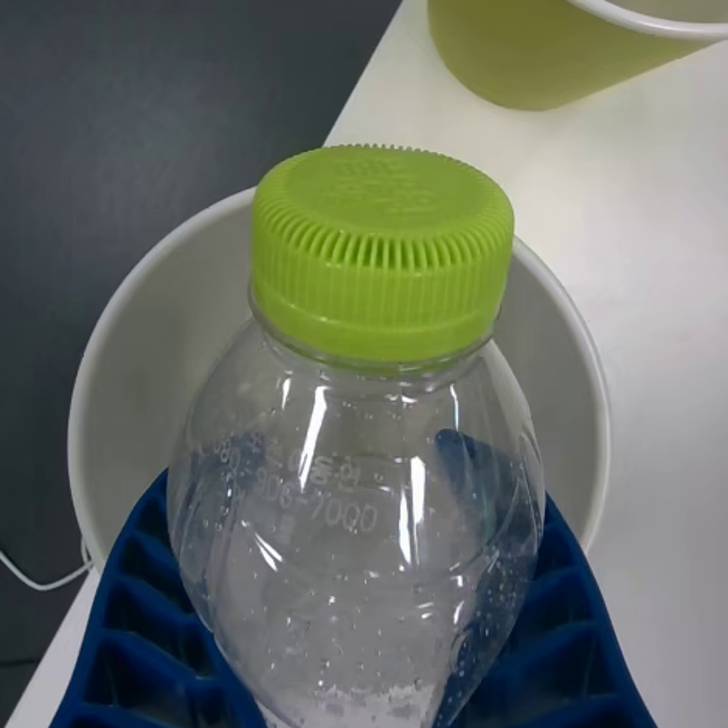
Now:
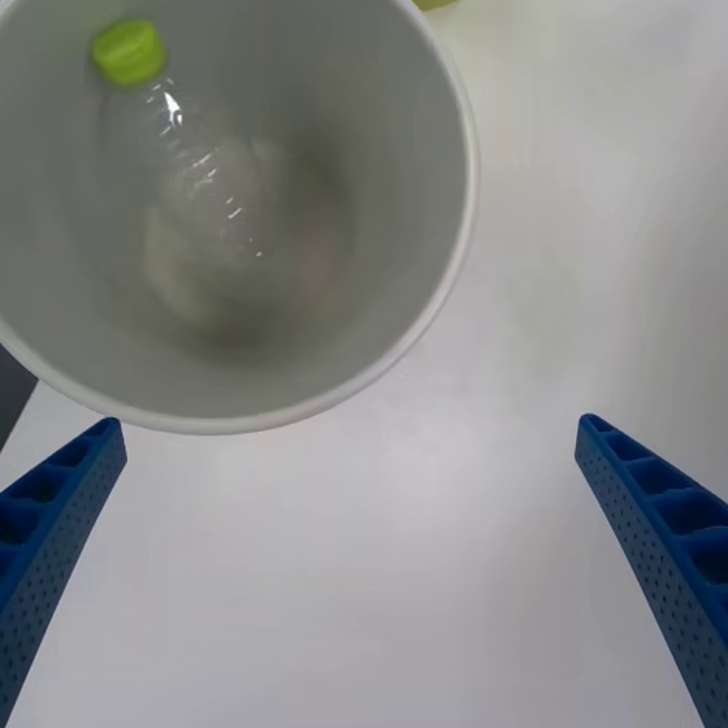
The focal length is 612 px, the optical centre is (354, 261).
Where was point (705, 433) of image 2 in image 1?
out of view
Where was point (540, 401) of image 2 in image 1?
[630, 530]
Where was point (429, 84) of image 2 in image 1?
[562, 346]
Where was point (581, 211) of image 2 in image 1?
[694, 336]
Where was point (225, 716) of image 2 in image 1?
out of view
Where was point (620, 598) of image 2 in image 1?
out of view
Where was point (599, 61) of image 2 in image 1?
out of view
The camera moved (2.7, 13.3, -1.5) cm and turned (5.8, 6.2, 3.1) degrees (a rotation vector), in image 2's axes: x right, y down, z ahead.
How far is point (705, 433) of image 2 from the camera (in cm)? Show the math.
Match in image 1: out of view, so can't triangulate
Estimated depth ≈ 48.9 cm
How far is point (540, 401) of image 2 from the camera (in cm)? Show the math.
Match in image 1: (630, 530)
Lens distortion: small
With the camera's turn undone = (630, 530) rotated by (-5.8, -6.2, -3.1) degrees = (581, 580)
Shift in y = 580 − 401 = 179 px
Pixels from centre = 580 − 261 = 319 px
Depth = (focal length × move down − pixels from centre × move ahead) / shift = (612 × 13.3 − 319 × (-1.5)) / 179 = (8139.6 − (-478.5)) / 179 = 8618.1 / 179 = 48.1 cm
